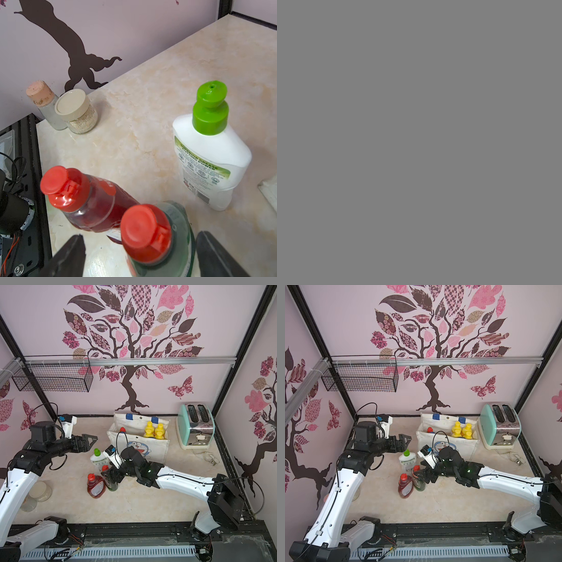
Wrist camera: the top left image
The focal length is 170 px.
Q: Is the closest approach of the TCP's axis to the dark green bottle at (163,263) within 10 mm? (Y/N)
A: N.
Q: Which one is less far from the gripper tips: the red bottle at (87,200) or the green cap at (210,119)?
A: The red bottle.
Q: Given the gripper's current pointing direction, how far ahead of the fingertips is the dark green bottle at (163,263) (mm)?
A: 5 mm.
